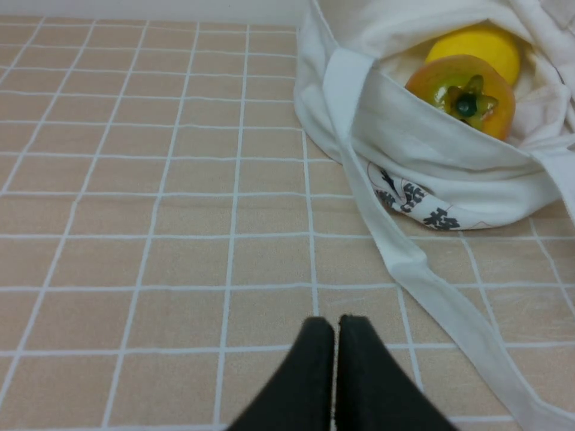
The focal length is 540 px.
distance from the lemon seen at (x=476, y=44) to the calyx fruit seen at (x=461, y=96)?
about 9.2 cm
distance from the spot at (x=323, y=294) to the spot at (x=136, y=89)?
about 25.5 cm
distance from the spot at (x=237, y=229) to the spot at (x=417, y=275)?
about 11.4 cm
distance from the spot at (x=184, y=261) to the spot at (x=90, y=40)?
about 29.6 cm
